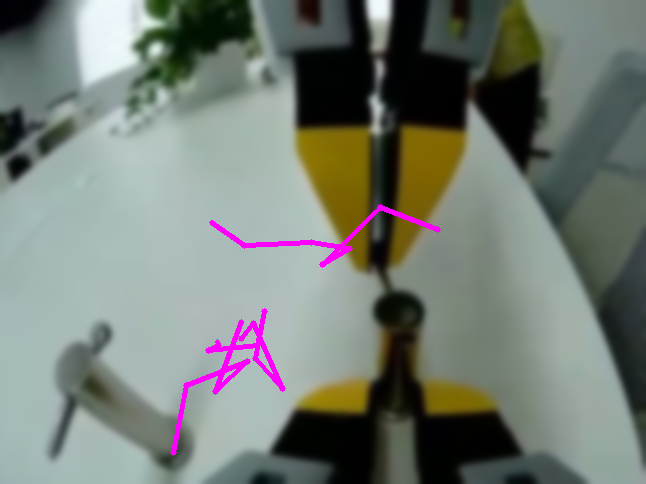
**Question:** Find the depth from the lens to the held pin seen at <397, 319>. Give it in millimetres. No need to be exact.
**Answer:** 79

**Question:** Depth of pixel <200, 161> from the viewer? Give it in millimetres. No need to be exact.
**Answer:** 351

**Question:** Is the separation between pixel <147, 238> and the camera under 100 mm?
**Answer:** no

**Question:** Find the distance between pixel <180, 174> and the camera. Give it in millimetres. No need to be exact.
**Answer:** 327

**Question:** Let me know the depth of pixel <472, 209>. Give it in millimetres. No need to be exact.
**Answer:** 215

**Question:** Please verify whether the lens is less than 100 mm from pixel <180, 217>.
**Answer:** no

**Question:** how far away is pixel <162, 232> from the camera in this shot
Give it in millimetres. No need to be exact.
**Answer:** 241

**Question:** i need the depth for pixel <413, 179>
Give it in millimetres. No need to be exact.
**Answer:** 99

